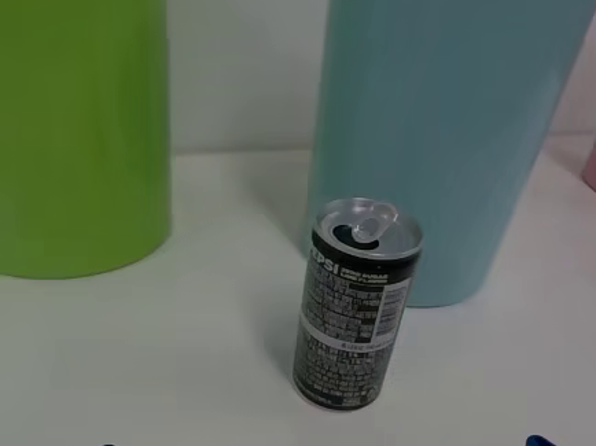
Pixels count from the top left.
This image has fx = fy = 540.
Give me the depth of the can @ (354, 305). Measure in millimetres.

248 millimetres

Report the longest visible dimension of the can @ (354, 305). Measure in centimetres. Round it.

11 centimetres

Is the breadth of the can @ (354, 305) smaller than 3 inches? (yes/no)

yes

